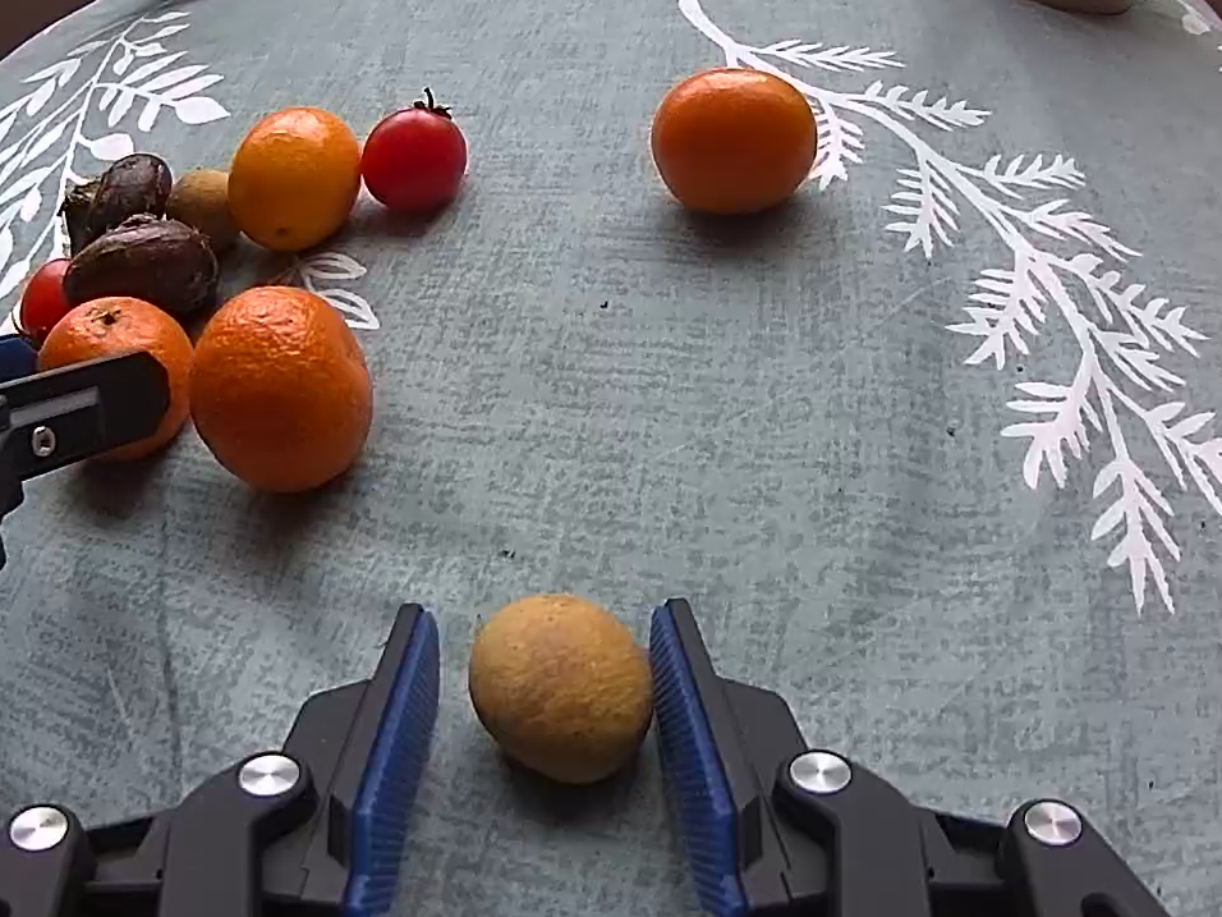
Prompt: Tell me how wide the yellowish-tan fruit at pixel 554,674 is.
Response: approx. 2.4 centimetres

